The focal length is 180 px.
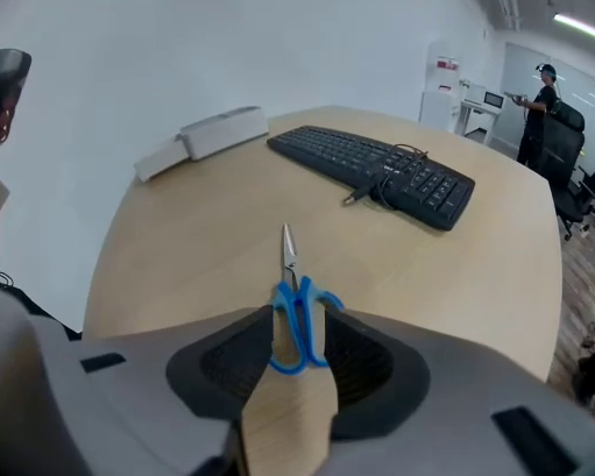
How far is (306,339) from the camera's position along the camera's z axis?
119 mm

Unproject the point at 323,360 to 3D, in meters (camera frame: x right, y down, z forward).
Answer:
(0.017, 0.086, 0.110)

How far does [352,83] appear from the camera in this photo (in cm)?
74.5

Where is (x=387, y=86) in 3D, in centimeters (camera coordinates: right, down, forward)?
(60.8, -101.1, 85.3)

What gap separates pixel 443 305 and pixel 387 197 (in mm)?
140

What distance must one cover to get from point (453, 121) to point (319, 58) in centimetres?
138.5

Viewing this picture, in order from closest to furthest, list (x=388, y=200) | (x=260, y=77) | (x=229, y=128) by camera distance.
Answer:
(x=388, y=200) → (x=229, y=128) → (x=260, y=77)

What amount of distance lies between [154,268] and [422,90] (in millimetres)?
1991

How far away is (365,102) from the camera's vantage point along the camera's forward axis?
869 mm

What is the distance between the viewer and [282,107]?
2.244ft

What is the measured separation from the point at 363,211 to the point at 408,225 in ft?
0.180

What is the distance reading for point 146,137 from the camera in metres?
0.484

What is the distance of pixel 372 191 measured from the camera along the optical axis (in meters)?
0.215

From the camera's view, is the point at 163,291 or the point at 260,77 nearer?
the point at 163,291

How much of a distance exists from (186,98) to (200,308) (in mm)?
747

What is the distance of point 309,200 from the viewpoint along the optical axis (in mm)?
234

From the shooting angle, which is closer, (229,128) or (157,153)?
(157,153)

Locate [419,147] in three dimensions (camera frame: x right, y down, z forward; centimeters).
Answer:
(28.2, -20.3, 32.0)

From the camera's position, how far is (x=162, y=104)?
44.4 centimetres

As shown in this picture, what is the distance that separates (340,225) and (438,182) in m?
0.159

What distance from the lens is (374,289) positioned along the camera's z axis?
0.464 ft

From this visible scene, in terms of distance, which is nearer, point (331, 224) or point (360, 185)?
point (331, 224)

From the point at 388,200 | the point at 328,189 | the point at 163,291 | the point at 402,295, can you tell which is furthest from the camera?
the point at 328,189
